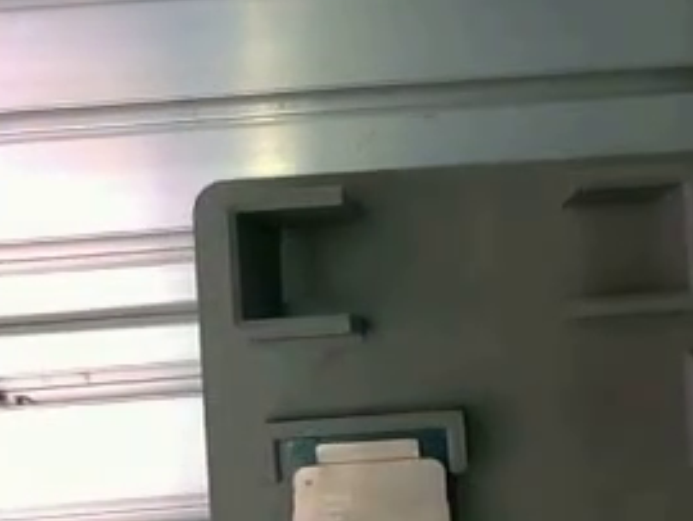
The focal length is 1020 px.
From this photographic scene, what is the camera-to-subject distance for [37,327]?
0.32m

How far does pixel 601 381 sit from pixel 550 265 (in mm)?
37

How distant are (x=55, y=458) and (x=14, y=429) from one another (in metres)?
0.01

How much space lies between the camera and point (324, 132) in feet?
1.02

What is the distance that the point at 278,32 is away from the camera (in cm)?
31.3

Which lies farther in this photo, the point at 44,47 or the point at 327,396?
the point at 44,47

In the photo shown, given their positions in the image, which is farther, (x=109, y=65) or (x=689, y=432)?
(x=109, y=65)

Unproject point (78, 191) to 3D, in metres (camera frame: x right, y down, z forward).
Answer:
(-0.080, -0.021, 0.316)

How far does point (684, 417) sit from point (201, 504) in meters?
0.14

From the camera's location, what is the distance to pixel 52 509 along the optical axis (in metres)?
0.31

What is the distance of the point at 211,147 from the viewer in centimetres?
31.2

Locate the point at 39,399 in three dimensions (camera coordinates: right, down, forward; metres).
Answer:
(-0.091, 0.042, 0.315)

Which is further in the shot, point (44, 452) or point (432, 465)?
point (44, 452)

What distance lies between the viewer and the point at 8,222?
0.32 meters

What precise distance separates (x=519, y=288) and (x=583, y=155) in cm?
4.6

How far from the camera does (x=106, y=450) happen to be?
310 mm

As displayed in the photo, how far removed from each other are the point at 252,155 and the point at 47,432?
0.337ft

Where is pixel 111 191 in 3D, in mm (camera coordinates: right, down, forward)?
(-70, -21, 315)

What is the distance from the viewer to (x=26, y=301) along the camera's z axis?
0.32 meters

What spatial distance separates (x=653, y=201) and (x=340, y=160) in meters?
0.09

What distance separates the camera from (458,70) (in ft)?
1.01
